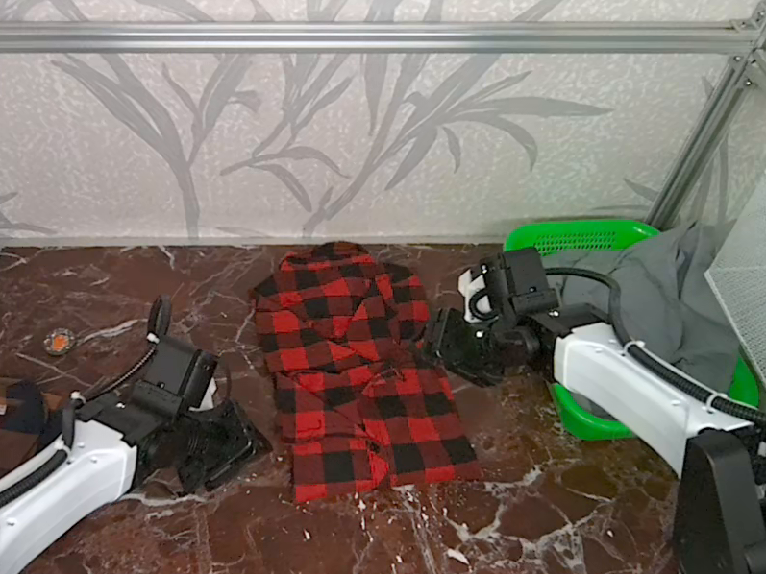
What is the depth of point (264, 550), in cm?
90.1
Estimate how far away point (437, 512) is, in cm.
93.6
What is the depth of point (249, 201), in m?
1.23
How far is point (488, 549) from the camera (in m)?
0.90
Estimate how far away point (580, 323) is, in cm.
67.6
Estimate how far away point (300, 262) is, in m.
1.19
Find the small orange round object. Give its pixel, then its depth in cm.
(57, 342), 110.9 cm
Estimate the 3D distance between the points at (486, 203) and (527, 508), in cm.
54.2
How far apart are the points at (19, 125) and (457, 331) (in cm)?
73.6
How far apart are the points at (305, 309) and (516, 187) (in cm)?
43.3
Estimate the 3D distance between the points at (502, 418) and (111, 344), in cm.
60.6
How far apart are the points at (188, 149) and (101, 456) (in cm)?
68.3
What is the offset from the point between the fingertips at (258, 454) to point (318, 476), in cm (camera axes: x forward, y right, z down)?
5.4, 7.7, 4.0
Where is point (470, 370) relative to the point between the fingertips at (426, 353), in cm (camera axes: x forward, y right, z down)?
-9.6, 3.4, 1.3
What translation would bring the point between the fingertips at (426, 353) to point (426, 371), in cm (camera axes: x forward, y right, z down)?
9.6, 2.0, 3.3
